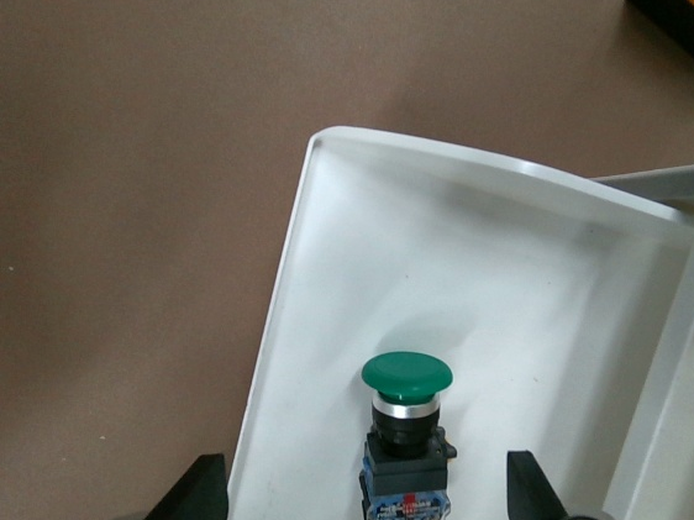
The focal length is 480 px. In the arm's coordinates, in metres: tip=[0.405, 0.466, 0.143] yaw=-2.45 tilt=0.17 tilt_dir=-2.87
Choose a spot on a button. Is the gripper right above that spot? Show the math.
Button: pixel (406, 446)
Spot straight below the gripper: (354, 397)
Gap right in the image ≈ 0.019 m
Gap up in the image ≈ -0.012 m
Image right, in the arm's axes = (cos(yaw), sin(yaw)) = (cos(-2.45), sin(-2.45)) = (-0.770, -0.638)
Image up, in the arm's axes = (-sin(yaw), cos(yaw)) = (0.638, -0.770)
Move = gap right × image right + gap up × image up = 0.019 × (-0.770, -0.638) + (-0.012) × (0.638, -0.770) = (-0.022, -0.003) m
Target = tip + move = (0.405, 0.466) + (-0.022, -0.003) = (0.383, 0.463) m
Distance to move = √((-0.022)² + (-0.003)²) = 0.022 m
Lined up (within 0.02 m)? 0.022 ≥ 0.02, so no
